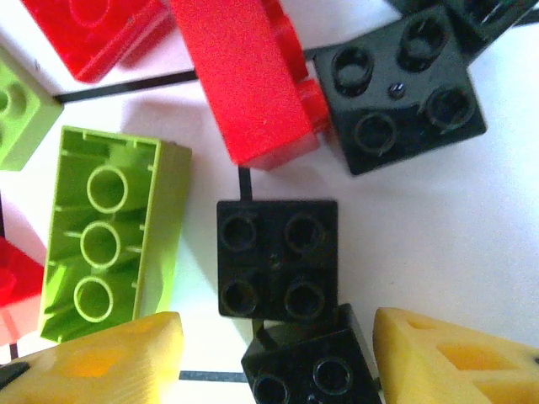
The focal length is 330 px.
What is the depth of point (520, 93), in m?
0.087
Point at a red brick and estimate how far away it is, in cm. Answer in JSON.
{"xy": [248, 79], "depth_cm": 7.2}
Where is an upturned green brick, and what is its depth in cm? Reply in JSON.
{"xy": [104, 231], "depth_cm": 9.7}
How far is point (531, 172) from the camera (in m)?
0.088
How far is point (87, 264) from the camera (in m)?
0.105
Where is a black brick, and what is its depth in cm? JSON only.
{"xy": [313, 369], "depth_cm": 8.1}
